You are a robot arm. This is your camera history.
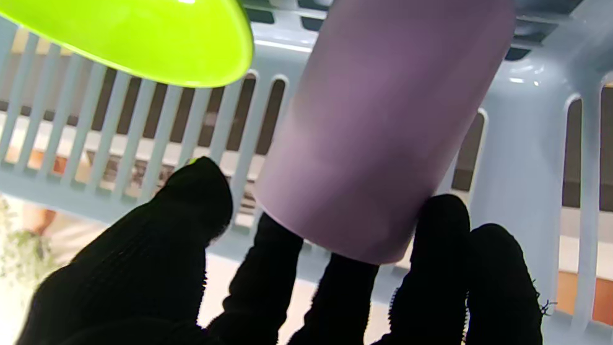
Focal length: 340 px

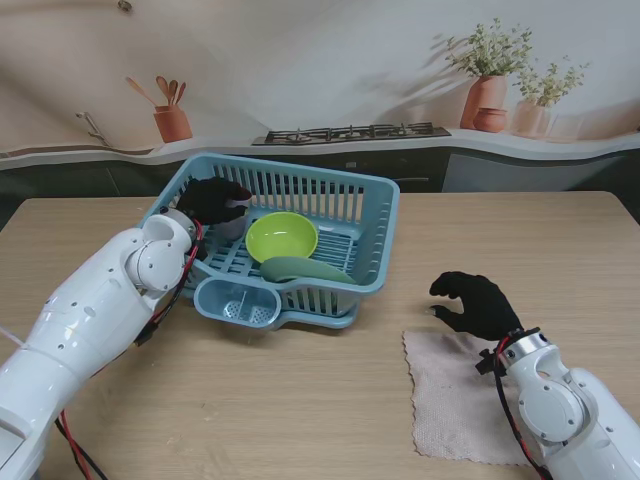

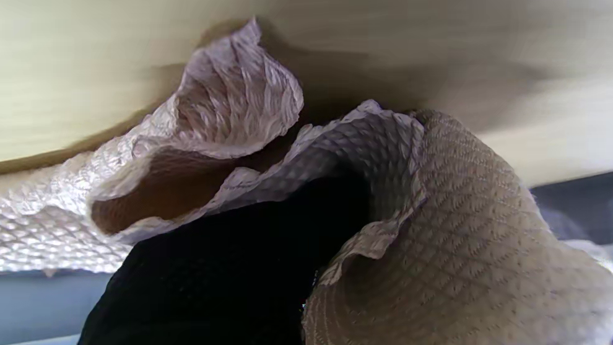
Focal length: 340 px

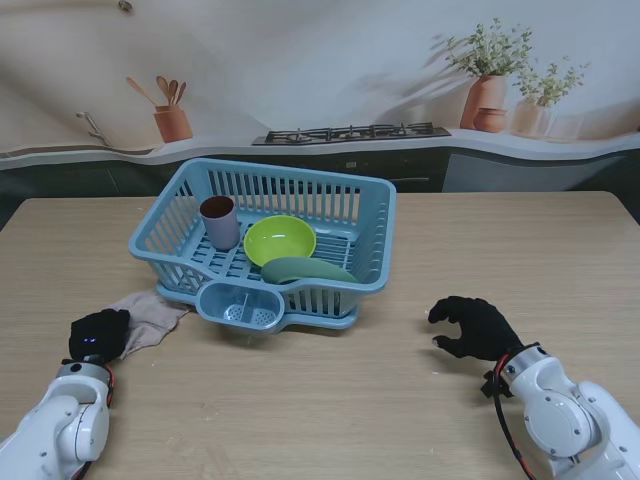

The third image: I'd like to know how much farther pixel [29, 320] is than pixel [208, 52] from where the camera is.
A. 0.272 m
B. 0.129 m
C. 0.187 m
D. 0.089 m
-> D.
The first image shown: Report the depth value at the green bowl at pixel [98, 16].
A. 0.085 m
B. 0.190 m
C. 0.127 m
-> B.
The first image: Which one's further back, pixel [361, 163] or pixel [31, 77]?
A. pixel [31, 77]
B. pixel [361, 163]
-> A.
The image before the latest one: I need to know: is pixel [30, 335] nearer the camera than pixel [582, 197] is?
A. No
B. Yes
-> B.
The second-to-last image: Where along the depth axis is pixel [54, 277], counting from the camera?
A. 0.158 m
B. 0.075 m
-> A.
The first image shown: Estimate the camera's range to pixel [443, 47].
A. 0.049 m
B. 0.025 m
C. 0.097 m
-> C.
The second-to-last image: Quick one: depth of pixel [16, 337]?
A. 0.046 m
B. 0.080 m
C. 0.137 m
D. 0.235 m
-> C.
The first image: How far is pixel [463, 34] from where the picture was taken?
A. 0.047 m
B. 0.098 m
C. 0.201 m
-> B.
